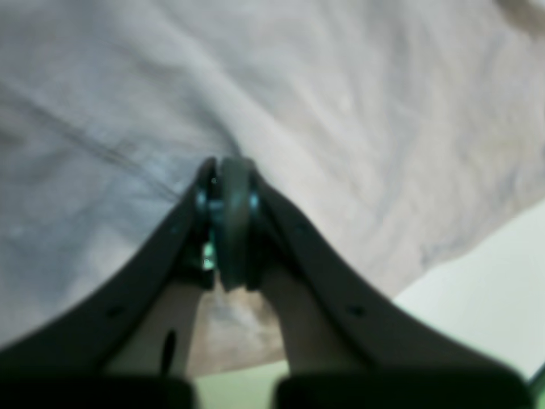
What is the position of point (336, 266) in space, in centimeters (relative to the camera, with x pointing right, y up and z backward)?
(1.4, -1.4, -7.2)

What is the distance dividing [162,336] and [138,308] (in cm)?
1.4

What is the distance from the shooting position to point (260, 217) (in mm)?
93

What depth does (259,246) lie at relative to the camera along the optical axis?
9.7cm

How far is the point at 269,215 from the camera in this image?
0.299 ft

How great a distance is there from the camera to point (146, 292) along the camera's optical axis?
60 millimetres

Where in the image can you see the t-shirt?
[44,199]

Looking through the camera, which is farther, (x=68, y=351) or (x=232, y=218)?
(x=232, y=218)

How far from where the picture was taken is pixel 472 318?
0.196 meters

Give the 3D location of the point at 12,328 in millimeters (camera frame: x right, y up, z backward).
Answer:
(-112, -54, -122)

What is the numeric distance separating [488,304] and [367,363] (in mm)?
186

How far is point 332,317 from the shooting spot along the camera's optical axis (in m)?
0.058

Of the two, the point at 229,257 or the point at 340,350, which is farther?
the point at 229,257

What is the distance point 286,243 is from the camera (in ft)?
0.260

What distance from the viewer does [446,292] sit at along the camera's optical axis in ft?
0.600

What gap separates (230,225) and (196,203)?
0.040 ft

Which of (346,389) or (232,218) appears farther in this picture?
(232,218)
